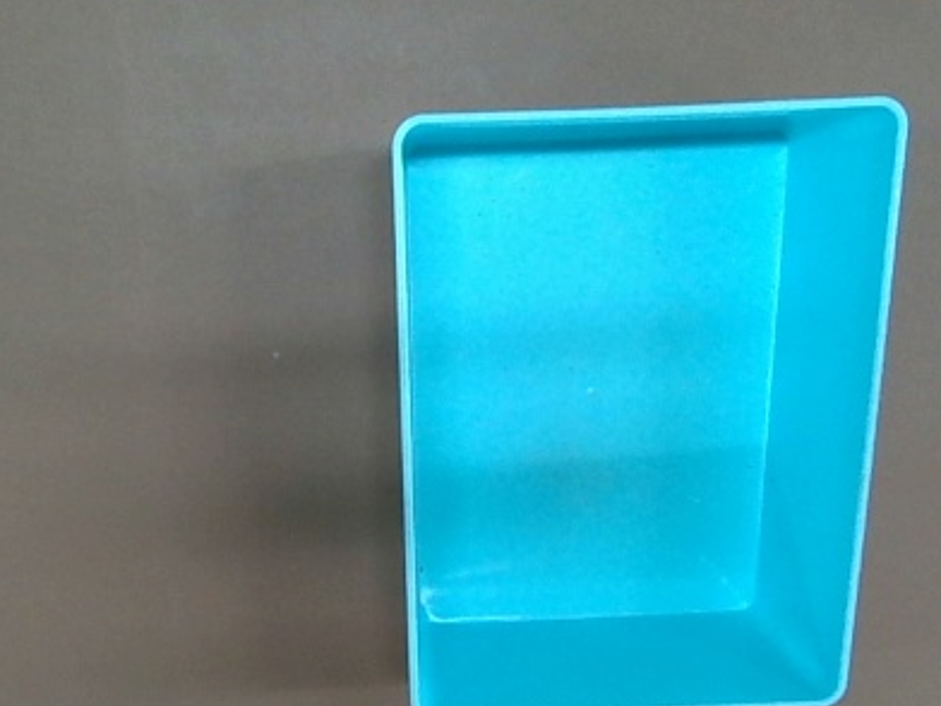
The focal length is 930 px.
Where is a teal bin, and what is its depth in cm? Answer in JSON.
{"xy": [649, 289], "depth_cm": 54.7}
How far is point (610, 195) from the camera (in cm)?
53.3
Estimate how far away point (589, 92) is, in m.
0.519
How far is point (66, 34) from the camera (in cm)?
51.0
